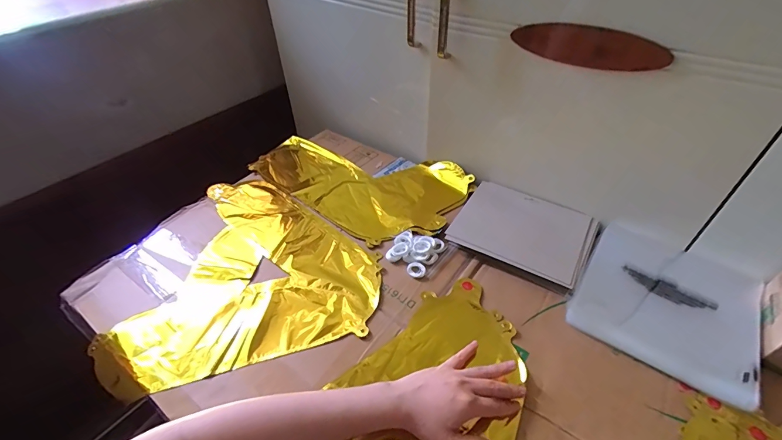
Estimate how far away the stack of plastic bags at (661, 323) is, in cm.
50.6
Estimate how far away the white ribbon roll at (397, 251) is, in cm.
57.2
